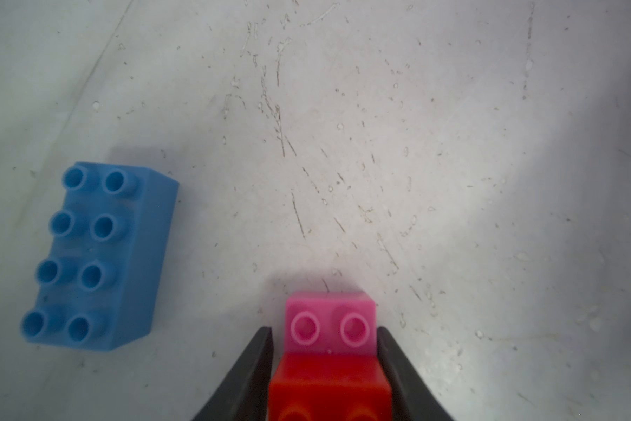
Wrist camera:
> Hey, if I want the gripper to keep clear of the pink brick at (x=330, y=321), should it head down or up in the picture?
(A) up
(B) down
B
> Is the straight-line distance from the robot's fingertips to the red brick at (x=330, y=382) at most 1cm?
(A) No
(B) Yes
A
